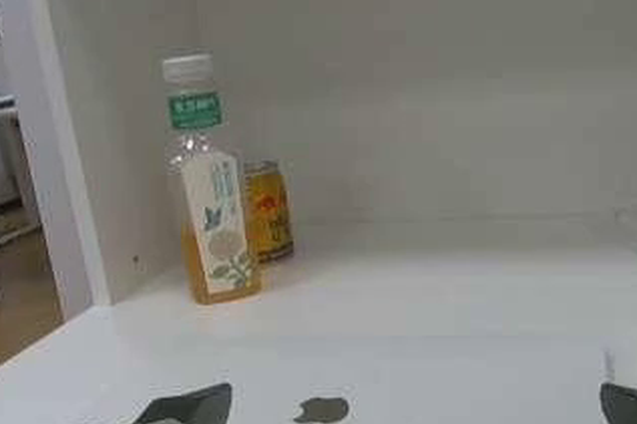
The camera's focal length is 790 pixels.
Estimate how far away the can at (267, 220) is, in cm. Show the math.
Physical size ≈ 9.4 cm
Edges: (260, 161), (273, 261)
Size in pixels = sqrt((273 - 260)^2 + (261 - 161)^2) = 101 px
Depth = focal length * physical size / size in pixels = 790 * 9.4 / 101 = 73.5 cm
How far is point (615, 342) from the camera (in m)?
0.510
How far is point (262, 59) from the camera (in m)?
0.839
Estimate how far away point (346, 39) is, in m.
0.808
